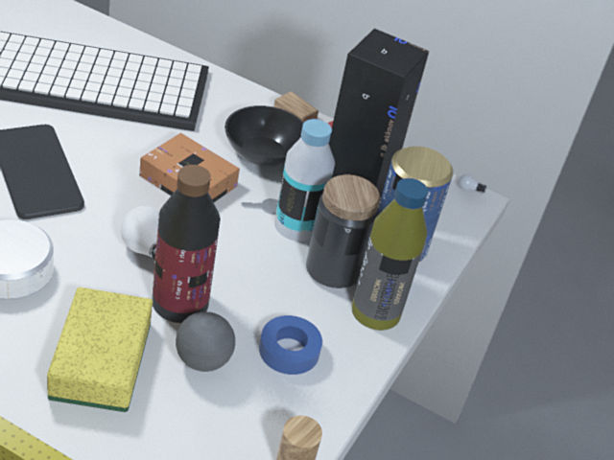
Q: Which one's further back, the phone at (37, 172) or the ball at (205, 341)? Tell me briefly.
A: That would be the phone.
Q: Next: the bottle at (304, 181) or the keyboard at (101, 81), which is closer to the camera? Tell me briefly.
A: The bottle, I think.
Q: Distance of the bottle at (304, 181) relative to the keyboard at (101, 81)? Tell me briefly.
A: 34.2 cm or so.
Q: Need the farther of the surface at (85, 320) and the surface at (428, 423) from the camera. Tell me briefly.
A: Farther: the surface at (428, 423)
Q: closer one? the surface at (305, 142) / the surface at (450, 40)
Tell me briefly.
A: the surface at (305, 142)
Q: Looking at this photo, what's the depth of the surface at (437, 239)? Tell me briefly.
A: Approximately 118.3 cm.
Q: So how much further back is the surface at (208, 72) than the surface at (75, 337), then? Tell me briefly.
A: It's 41.1 cm deeper.
